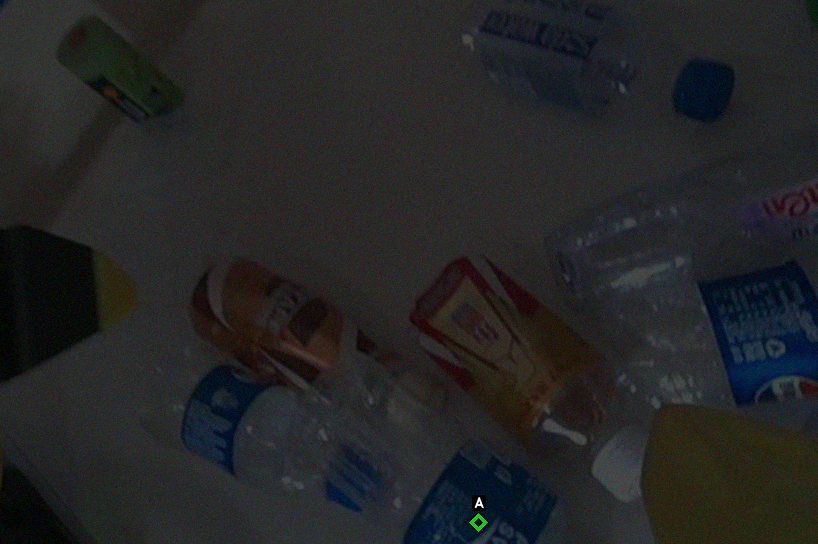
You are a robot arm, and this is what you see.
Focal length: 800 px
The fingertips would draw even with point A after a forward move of 0.16 m.
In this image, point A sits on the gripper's right.
